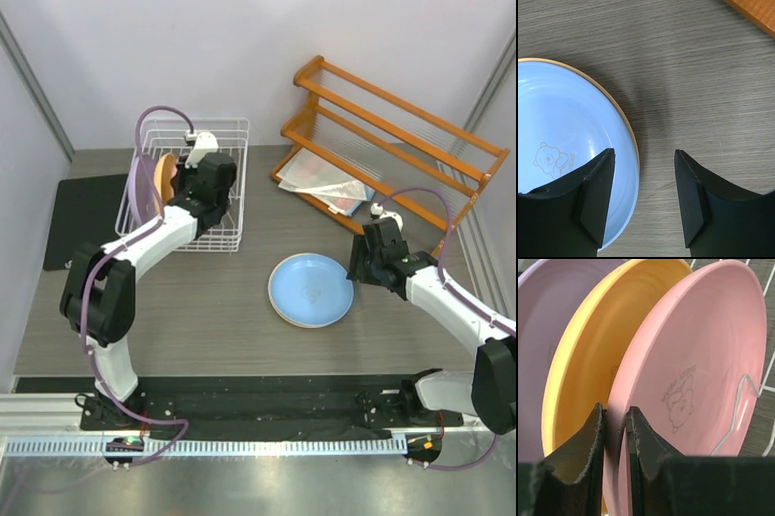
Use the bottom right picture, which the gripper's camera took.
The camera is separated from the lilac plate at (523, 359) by 0.226 metres.
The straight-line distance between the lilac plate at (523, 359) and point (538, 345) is 0.017 metres.
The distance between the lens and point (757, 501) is 0.033 metres.
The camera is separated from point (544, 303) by 0.229 metres.
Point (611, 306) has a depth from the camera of 0.199 metres.
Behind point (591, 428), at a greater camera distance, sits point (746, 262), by 0.248 metres.
